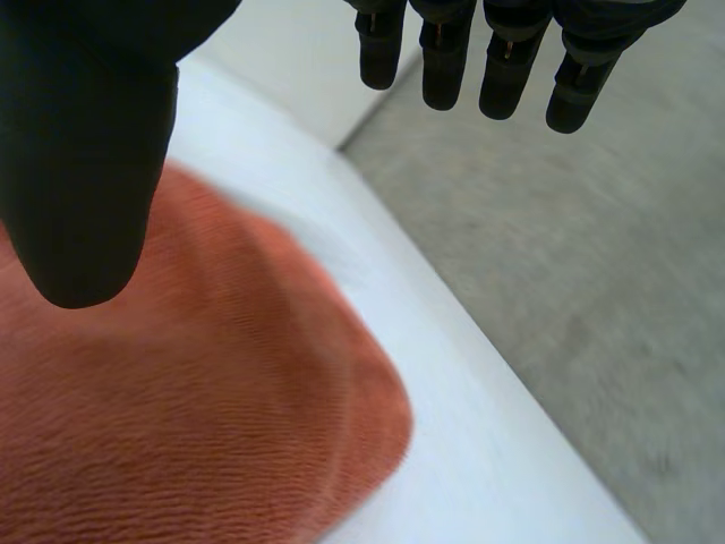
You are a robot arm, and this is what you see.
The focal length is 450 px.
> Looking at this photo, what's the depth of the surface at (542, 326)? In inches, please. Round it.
26 inches
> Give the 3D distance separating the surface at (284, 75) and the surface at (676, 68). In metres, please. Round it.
0.60 metres
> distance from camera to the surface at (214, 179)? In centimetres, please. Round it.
41 centimetres
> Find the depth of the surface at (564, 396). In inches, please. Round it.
24 inches
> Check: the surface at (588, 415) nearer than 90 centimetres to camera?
yes
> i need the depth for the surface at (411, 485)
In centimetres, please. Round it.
28 centimetres
